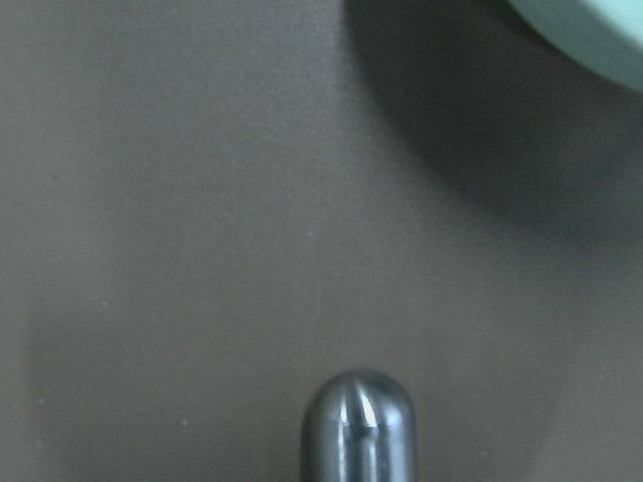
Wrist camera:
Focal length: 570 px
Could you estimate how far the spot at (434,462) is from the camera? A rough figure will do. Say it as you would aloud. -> one hundred fifty-one millimetres
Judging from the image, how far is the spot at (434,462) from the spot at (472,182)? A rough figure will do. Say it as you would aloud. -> seventy-four millimetres
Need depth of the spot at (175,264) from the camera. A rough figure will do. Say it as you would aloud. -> one hundred forty-five millimetres
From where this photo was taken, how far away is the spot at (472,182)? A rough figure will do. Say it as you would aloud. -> one hundred forty-seven millimetres
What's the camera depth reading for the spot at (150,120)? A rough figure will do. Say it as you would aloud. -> one hundred forty-three millimetres
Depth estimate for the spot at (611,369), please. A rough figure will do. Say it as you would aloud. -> one hundred fifty-one millimetres
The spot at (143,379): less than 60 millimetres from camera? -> nope
